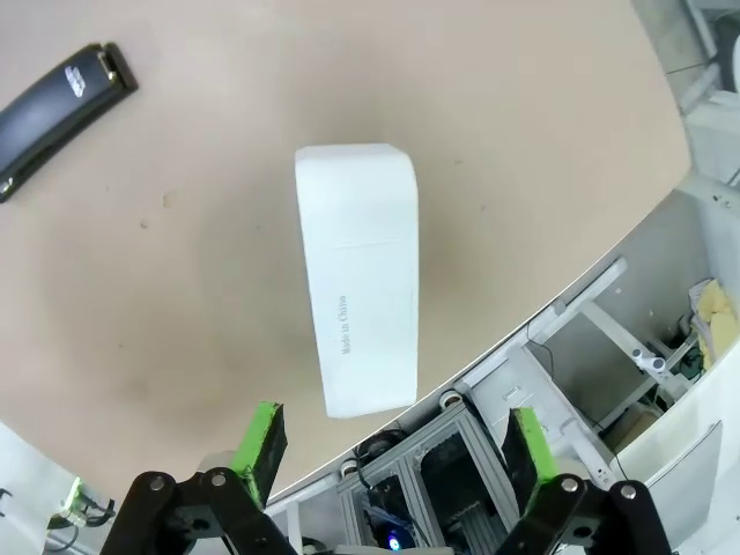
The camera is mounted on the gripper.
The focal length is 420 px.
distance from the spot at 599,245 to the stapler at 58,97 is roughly 33.0 centimeters
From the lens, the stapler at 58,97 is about 15.4 centimeters away.
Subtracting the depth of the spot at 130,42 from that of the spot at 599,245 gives 7.7 centimeters.
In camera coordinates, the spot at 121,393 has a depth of 27.2 centimeters.
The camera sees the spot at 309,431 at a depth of 29.7 centimeters.
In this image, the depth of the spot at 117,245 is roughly 22.4 centimeters.
